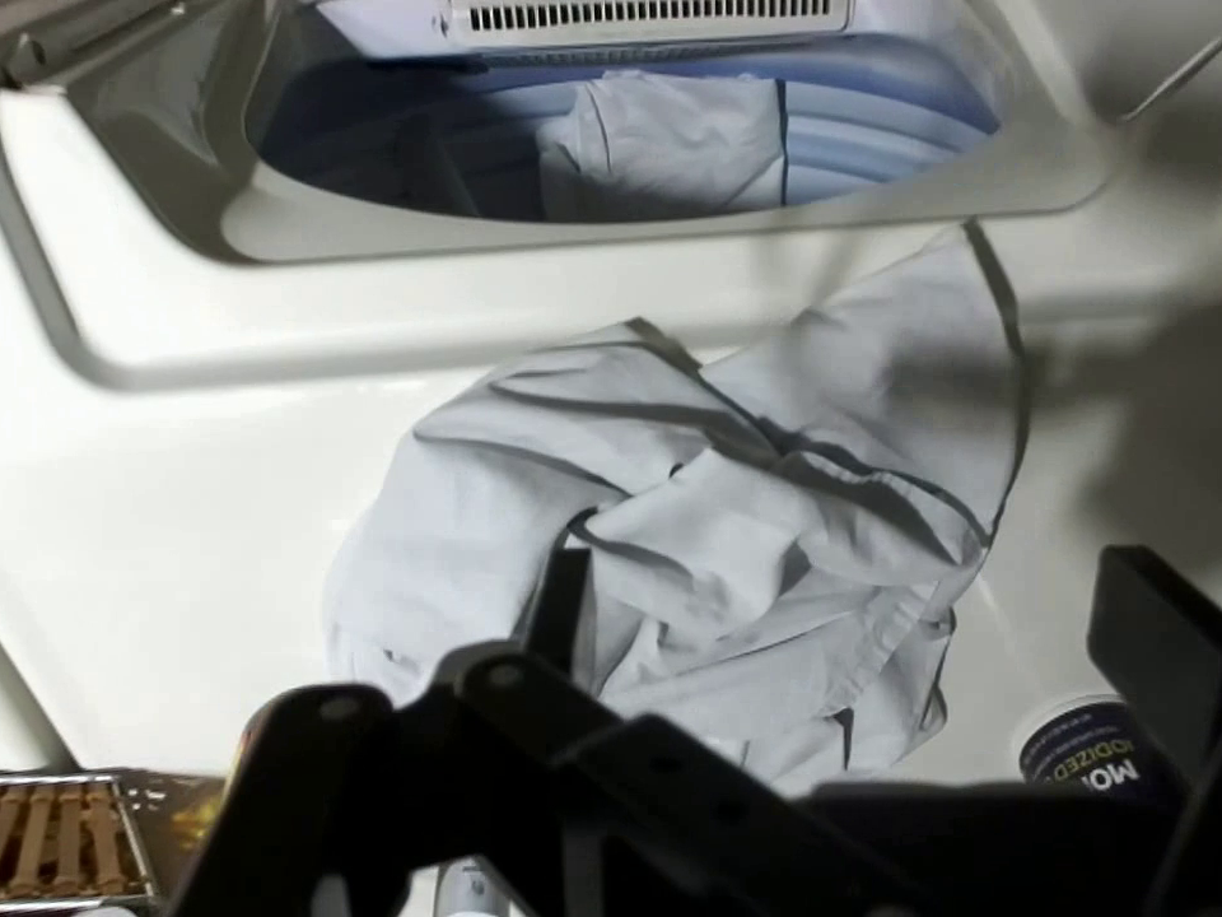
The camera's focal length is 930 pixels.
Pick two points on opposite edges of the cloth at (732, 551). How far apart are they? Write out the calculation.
Actual size ≈ 33.4 cm
Endpoints: (330, 659), (1009, 478)
Size in the image = √((1009 − 330)² + (659 − 478)²) = 703 px
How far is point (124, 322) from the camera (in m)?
0.407
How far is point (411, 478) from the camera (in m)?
0.362
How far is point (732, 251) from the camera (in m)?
0.399
